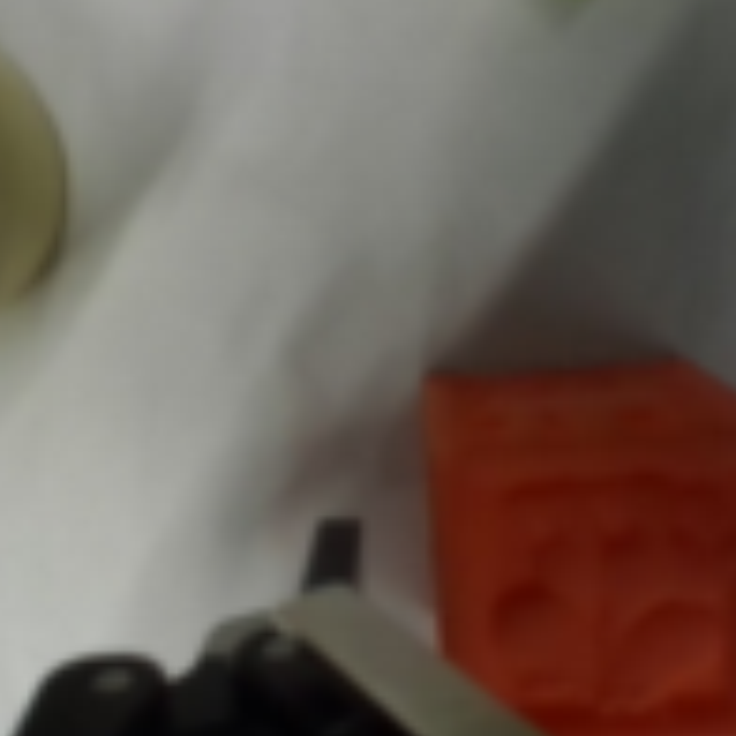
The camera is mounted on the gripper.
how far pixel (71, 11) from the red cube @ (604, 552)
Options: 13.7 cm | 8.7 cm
13.7 cm

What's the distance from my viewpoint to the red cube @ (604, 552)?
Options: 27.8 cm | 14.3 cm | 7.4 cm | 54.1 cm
14.3 cm

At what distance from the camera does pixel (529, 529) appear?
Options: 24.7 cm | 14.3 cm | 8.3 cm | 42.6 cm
14.3 cm

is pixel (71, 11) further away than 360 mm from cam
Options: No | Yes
No

